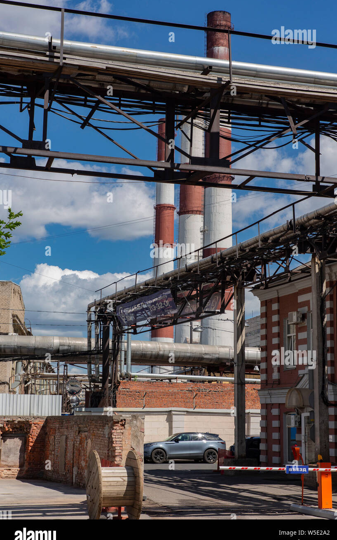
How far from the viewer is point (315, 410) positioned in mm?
17596

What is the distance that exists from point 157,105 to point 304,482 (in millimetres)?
12805

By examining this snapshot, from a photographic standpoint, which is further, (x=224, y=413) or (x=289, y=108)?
(x=224, y=413)

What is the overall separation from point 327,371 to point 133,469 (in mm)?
11602

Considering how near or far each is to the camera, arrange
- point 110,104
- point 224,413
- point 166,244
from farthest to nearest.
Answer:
point 166,244, point 224,413, point 110,104

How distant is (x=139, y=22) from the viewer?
9.88 metres

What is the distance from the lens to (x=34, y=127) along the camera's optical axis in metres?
10.7

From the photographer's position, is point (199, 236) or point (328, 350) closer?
point (328, 350)

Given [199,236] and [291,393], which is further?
[199,236]

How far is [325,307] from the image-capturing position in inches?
807

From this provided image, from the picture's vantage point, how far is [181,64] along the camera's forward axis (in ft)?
34.8

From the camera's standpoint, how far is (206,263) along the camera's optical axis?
23133 millimetres

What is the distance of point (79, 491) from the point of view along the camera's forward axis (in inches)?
689

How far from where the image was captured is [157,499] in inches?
597

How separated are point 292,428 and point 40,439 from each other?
974 centimetres

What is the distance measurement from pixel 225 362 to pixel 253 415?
374 centimetres

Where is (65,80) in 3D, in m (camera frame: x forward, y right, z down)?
(10.58, -1.75, -3.23)

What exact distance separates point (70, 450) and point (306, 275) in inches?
403

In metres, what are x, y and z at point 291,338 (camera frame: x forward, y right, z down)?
(24.13, 4.80, 2.68)

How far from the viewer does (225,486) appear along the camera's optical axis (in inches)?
726

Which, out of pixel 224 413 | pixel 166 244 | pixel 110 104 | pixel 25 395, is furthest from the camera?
pixel 166 244

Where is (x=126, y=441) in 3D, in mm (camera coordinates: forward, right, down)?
(15487, -1042, 4282)

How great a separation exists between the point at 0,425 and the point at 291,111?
58.2 ft
